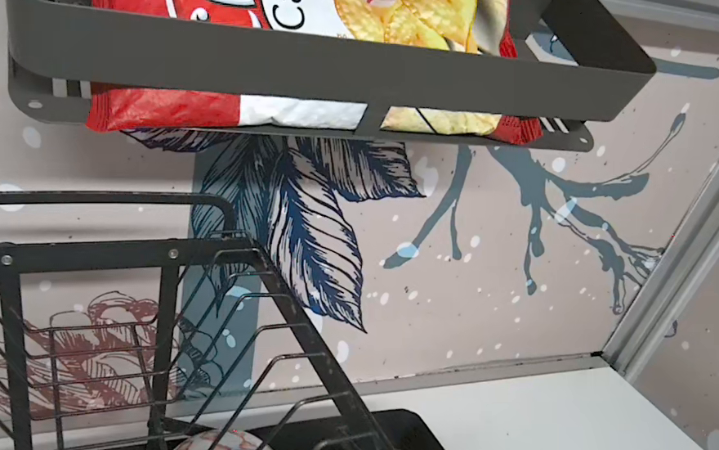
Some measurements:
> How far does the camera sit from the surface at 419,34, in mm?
347
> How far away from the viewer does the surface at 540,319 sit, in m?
0.797
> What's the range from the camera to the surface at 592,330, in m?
0.858
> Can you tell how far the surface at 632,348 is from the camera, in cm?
87.5
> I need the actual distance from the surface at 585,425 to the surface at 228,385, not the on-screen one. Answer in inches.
16.8
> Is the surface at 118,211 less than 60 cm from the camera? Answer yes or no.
Yes.
